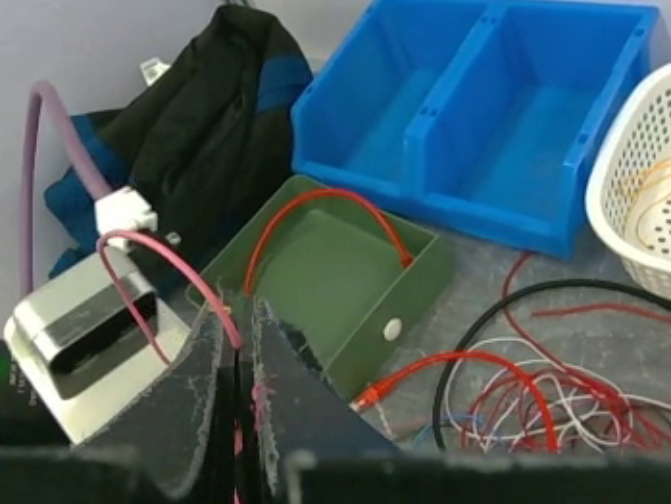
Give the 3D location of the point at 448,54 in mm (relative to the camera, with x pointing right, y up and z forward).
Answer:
(131, 231, 888)

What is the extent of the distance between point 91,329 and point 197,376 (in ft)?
0.54

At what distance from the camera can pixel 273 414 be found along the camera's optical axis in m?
0.09

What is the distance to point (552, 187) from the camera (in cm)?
76.9

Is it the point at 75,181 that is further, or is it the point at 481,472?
the point at 75,181

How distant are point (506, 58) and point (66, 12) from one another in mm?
491

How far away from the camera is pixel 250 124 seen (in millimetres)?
789

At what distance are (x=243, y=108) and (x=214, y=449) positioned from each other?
737 millimetres

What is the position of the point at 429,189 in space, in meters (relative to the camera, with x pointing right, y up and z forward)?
(0.090, 0.062, 0.746)

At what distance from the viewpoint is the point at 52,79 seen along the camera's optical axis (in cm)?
82.5

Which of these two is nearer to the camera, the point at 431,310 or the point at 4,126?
the point at 431,310

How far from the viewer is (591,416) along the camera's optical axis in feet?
2.04

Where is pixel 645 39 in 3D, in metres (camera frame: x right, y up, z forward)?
(0.281, 0.194, 0.707)

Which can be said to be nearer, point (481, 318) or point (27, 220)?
point (481, 318)

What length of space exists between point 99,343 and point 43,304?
29 millimetres

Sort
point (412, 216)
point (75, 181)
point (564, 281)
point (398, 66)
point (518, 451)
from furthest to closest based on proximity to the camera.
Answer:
point (398, 66) > point (75, 181) > point (412, 216) > point (564, 281) > point (518, 451)

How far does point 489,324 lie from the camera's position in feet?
2.31

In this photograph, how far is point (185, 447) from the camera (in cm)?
7.8

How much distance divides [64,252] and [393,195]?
0.39 meters

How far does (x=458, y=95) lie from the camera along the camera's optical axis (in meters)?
0.75

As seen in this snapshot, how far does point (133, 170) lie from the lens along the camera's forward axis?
2.527 ft

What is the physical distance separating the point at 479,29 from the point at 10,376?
61.6cm

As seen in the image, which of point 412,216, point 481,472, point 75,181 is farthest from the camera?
point 75,181
